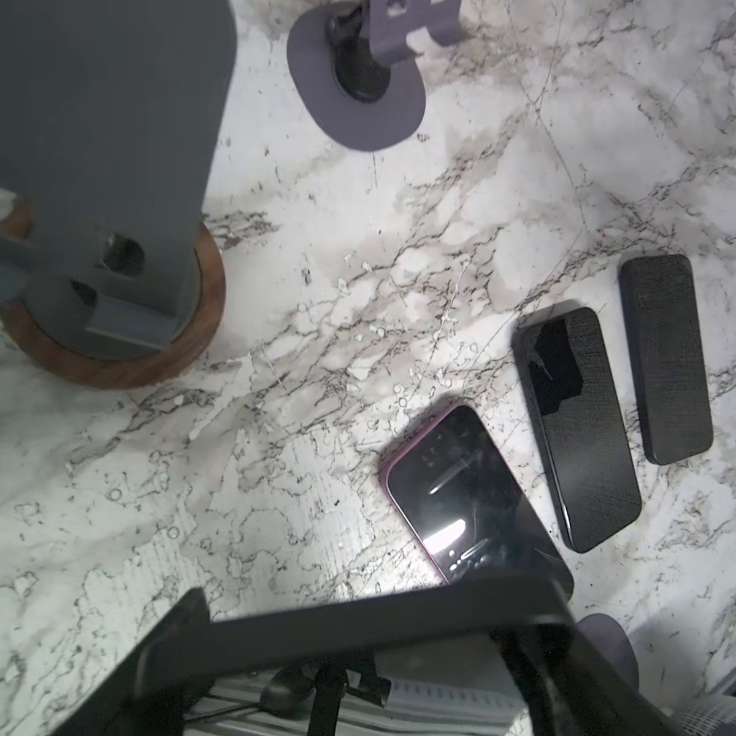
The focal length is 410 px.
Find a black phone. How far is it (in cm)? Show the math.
Position in the image: (559, 348)
Edges: (551, 319), (607, 538)
Apparent span = sqrt((607 - 551)**2 + (538 - 319)**2) = 226 px
Real span ~ 14.3 cm
Depth = focal length * real span / apparent span = 410 * 14.3 / 226 = 25.9 cm
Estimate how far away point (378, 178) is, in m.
0.237
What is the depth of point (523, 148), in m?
0.278
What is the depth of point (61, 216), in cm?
11.3
